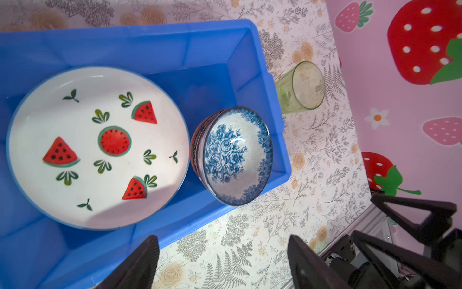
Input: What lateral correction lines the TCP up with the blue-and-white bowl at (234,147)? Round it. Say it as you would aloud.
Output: two centimetres right
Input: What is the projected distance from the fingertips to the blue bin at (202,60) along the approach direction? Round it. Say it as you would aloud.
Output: twenty-seven centimetres
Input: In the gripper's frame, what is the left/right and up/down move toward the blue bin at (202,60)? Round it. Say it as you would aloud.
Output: four centimetres left, then nine centimetres up
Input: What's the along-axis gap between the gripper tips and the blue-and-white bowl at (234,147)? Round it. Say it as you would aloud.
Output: seventeen centimetres
